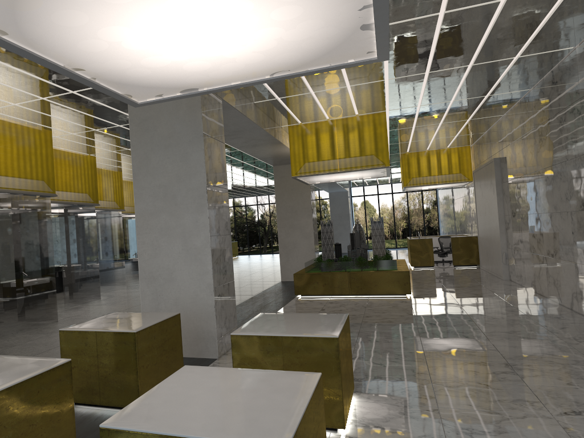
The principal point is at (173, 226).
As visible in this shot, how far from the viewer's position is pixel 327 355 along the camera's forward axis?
5.59m

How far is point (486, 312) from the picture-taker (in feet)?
40.2

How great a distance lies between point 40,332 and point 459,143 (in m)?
20.7

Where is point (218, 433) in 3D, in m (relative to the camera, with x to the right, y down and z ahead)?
(0.27, 1.30, 3.06)

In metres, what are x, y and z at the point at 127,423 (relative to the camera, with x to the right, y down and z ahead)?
(-0.32, 1.34, 3.32)

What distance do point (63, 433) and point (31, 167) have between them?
10267mm

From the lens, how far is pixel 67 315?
16.1m

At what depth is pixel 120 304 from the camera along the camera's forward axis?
59.4ft

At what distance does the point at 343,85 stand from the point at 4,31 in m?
10.2

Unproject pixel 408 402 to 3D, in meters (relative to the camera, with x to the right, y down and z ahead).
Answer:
(3.11, 2.35, 6.47)

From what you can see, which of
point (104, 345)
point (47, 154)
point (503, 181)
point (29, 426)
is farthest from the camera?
point (503, 181)

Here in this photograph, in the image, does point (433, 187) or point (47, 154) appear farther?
point (433, 187)

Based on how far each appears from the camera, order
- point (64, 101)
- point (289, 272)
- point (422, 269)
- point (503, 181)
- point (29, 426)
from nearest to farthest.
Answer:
1. point (29, 426)
2. point (64, 101)
3. point (503, 181)
4. point (289, 272)
5. point (422, 269)

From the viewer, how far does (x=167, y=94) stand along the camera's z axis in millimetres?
5972

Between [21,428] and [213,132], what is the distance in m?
7.08

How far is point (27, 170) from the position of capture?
13935 millimetres

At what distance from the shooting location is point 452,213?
3305 centimetres

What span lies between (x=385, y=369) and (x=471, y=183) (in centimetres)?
2072

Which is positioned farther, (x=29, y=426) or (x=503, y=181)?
(x=503, y=181)

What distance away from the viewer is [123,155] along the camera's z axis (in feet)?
66.6

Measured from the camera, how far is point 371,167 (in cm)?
1552

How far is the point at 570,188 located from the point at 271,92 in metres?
7.31

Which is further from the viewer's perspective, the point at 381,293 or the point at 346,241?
the point at 346,241
